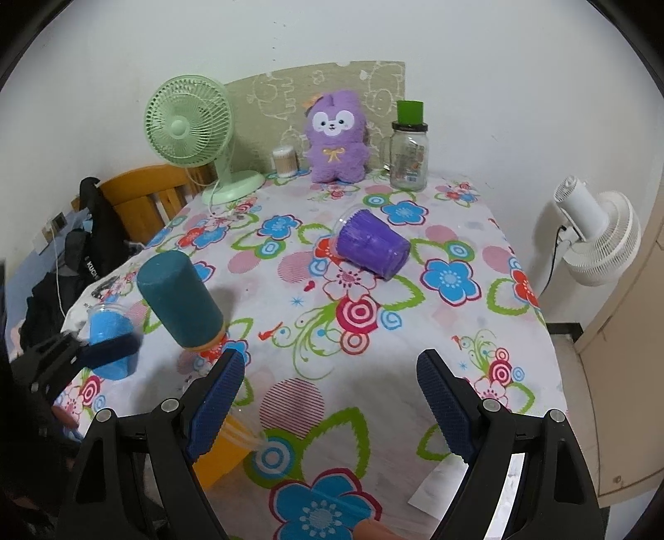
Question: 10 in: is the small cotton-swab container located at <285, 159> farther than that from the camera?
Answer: Yep

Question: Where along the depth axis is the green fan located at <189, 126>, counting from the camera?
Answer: About 14.6 in

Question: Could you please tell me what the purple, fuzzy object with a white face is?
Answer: A plush toy

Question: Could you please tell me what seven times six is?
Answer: Forty-two

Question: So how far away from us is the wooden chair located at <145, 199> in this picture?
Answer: About 28.1 in

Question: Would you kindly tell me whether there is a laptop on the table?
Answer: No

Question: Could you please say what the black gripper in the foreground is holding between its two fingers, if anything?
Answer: Nothing

